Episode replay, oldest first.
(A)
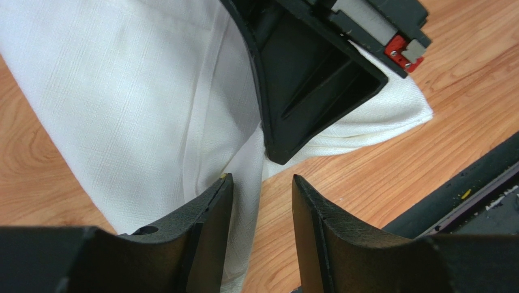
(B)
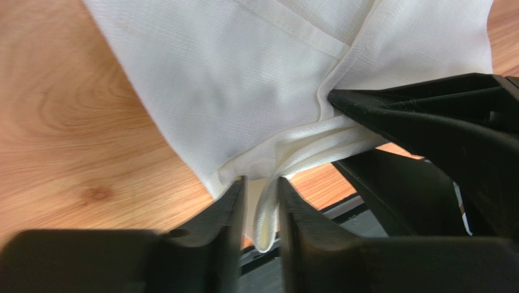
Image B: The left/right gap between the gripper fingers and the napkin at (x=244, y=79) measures 9 mm left.
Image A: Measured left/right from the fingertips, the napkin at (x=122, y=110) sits 87 mm left.
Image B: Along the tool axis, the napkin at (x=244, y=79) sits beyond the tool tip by 35 mm.
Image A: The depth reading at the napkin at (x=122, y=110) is 162 mm.
